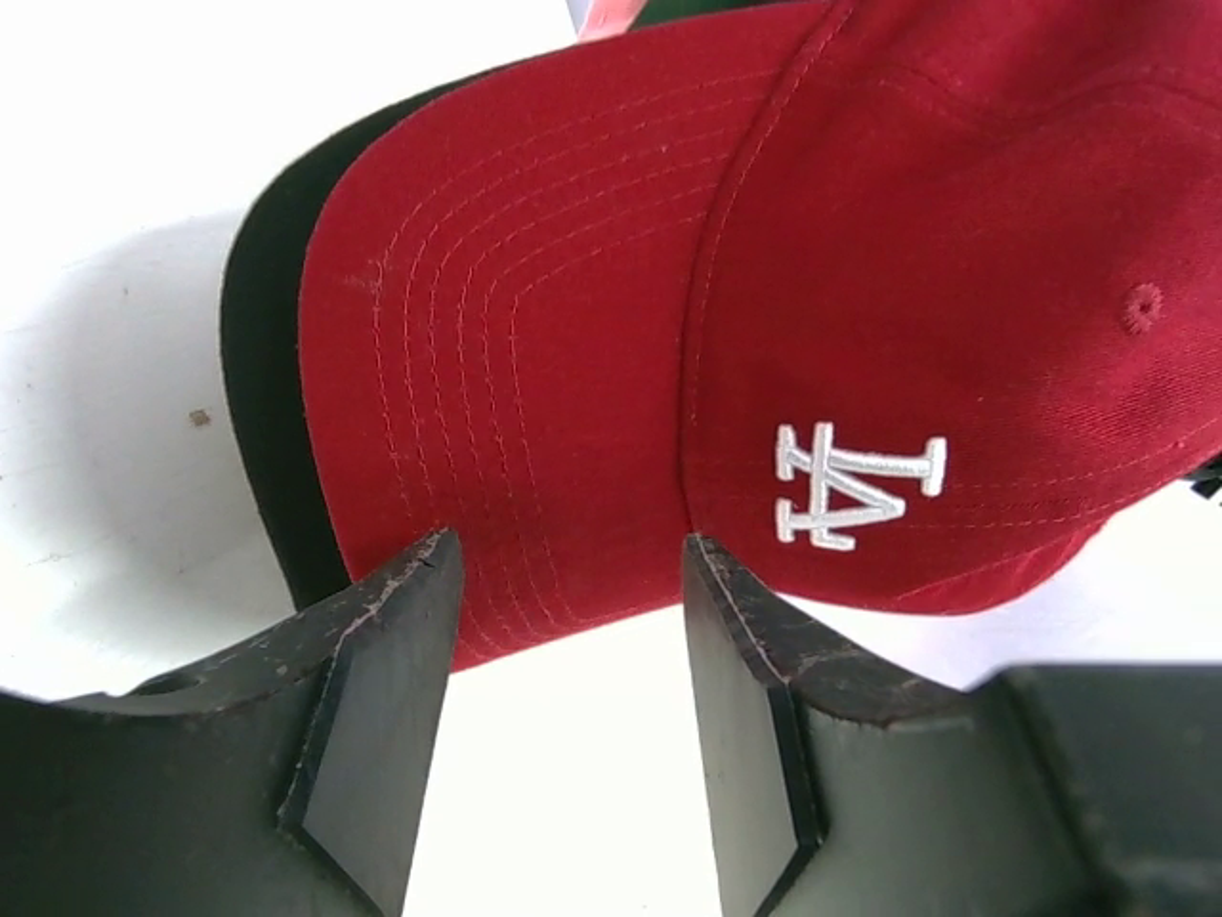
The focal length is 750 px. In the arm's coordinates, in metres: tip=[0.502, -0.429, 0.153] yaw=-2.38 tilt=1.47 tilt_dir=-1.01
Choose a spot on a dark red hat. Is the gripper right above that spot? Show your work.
Dark red hat: at (829, 287)
Going straight down, the gripper lands at: (169, 623)
Offset right in the image ≈ 0.008 m
Offset up in the image ≈ 0.050 m
Image right, in the arm's axes = (cos(yaw), sin(yaw)) = (cos(-2.38), sin(-2.38)) = (-0.724, -0.690)
Image up, in the arm's axes = (-sin(yaw), cos(yaw)) = (0.690, -0.724)
Move = offset right · image right + offset up · image up = 0.008 · (-0.724, -0.690) + 0.050 · (0.690, -0.724) = (0.029, -0.042) m
New position = tip + move = (0.502, -0.429) + (0.029, -0.042) = (0.531, -0.471) m
Length of the move = √(0.029² + (-0.042)²) = 0.051 m
Lined up (within 0.02 m)? 0.051 ≥ 0.02, so no
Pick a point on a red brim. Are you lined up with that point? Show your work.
Red brim: at (499, 272)
Going straight down, the gripper lands at: (169, 623)
Offset right in the image ≈ -0.025 m (measured parallel to the ground, though from here the point appears right of the landing spot)
Offset up in the image ≈ 0.054 m
Image right, in the arm's axes = (cos(yaw), sin(yaw)) = (cos(-2.38), sin(-2.38)) = (-0.724, -0.690)
Image up, in the arm's axes = (-sin(yaw), cos(yaw)) = (0.690, -0.724)
Move = offset right · image right + offset up · image up = -0.025 · (-0.724, -0.690) + 0.054 · (0.690, -0.724) = (0.055, -0.022) m
New position = tip + move = (0.502, -0.429) + (0.055, -0.022) = (0.557, -0.451) m
Length of the move = √(0.055² + (-0.022)²) = 0.059 m
Lined up (within 0.02 m)? 0.059 ≥ 0.02, so no
